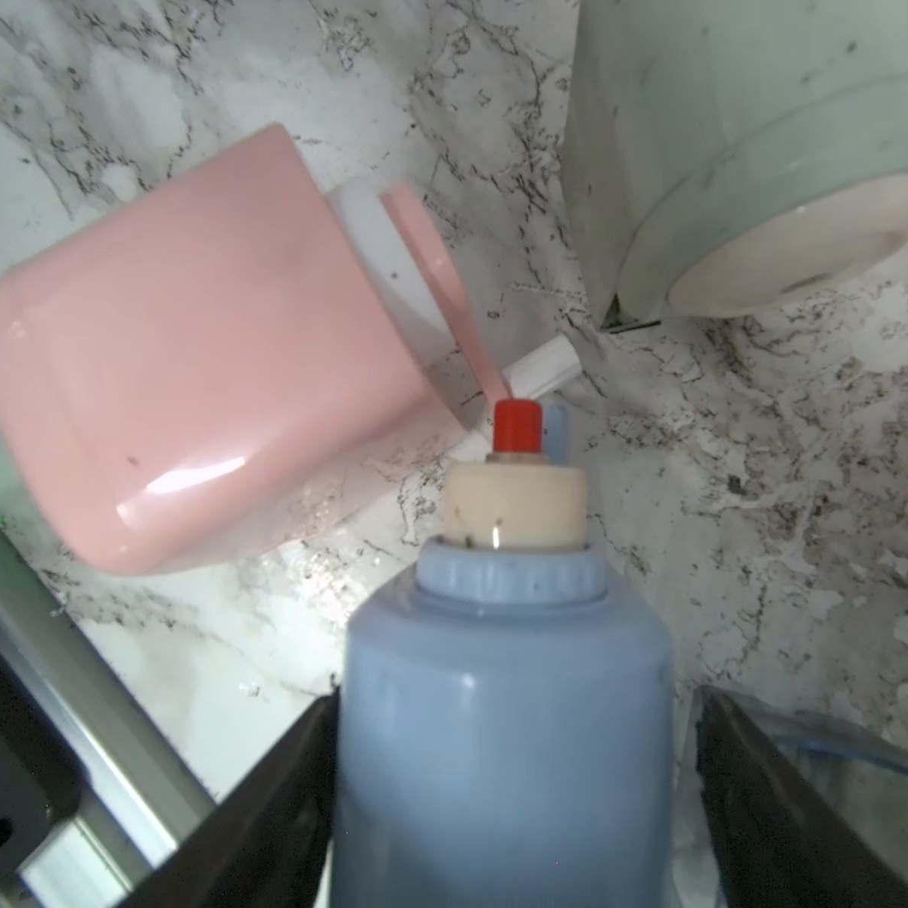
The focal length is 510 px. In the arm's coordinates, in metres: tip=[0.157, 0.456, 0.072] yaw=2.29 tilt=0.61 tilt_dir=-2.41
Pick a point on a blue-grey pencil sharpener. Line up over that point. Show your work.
Blue-grey pencil sharpener: pixel (509, 707)
Going straight down, the gripper lands at: (527, 730)
Error right in the image ≈ -0.002 m
Error up in the image ≈ 0.015 m
Image right, in the arm's axes = (cos(yaw), sin(yaw)) = (cos(2.29), sin(2.29)) = (-0.659, 0.752)
Image up, in the arm's axes = (-sin(yaw), cos(yaw)) = (-0.752, -0.659)
Move = error right · image right + error up · image up = -0.002 · (-0.659, 0.752) + 0.015 · (-0.752, -0.659) = (-0.010, -0.011) m
Goal = tip + move = (0.157, 0.456) + (-0.010, -0.011) = (0.147, 0.445) m
Distance to move = √((-0.010)² + (-0.011)²) = 0.015 m
Lined up to begin with (within 0.02 m)? 0.015 < 0.02, so yes
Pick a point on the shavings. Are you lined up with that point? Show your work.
Shavings: pixel (735, 485)
Going straight down, the gripper lands at: (527, 730)
Error right in the image ≈ 0.064 m
Error up in the image ≈ 0.047 m
Image right, in the arm's axes = (cos(yaw), sin(yaw)) = (cos(2.29), sin(2.29)) = (-0.659, 0.752)
Image up, in the arm's axes = (-sin(yaw), cos(yaw)) = (-0.752, -0.659)
Move = error right · image right + error up · image up = 0.064 · (-0.659, 0.752) + 0.047 · (-0.752, -0.659) = (-0.078, 0.017) m
Goal = tip + move = (0.157, 0.456) + (-0.078, 0.017) = (0.079, 0.473) m
Distance to move = √((-0.078)² + 0.017²) = 0.080 m
Lined up (within 0.02 m)? 0.080 ≥ 0.02, so no
